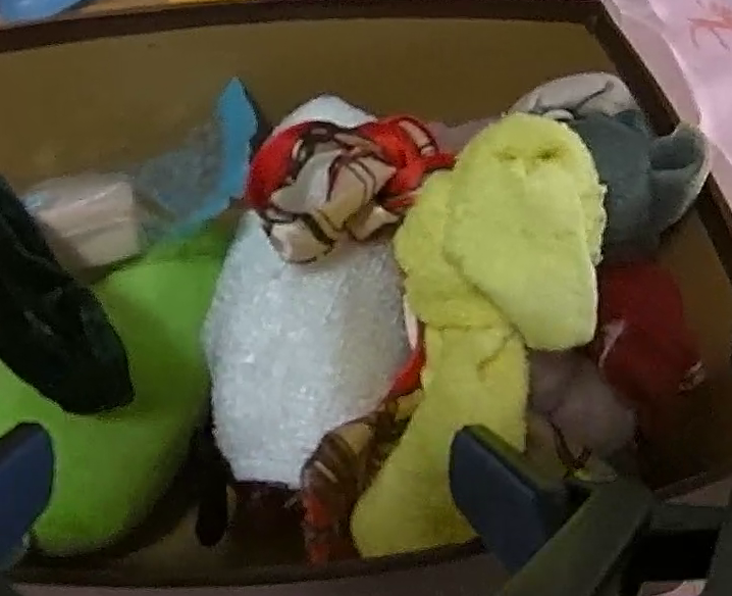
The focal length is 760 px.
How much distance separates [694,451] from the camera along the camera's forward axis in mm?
208

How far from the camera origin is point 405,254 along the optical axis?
193mm

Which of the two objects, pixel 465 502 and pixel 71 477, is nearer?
pixel 465 502

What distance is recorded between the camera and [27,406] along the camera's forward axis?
0.662 ft

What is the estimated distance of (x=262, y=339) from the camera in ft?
0.68

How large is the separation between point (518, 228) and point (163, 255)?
0.13 meters

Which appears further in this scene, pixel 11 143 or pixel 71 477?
pixel 11 143

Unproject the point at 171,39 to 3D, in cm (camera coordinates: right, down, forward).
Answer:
(-7.6, -10.2, 28.2)

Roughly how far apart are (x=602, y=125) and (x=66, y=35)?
205mm

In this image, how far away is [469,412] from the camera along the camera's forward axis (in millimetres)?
171

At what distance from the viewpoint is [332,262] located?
0.22 meters

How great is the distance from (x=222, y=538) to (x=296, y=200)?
4.50 inches

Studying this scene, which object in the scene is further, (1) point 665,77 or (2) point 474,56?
(1) point 665,77

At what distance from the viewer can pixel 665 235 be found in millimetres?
230

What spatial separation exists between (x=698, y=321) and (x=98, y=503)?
184mm

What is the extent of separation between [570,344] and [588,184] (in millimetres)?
39

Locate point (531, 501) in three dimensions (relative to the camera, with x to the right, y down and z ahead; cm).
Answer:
(2.5, 3.0, 10.9)

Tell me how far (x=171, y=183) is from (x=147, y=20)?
7.2 cm

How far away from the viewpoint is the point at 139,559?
23.5 centimetres

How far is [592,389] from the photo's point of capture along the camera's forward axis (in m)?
0.22

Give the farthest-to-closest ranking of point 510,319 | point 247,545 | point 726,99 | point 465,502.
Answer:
1. point 726,99
2. point 247,545
3. point 510,319
4. point 465,502

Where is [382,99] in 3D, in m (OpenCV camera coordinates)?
(0.008, -0.083, 0.311)

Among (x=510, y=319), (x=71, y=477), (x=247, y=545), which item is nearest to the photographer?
(x=510, y=319)
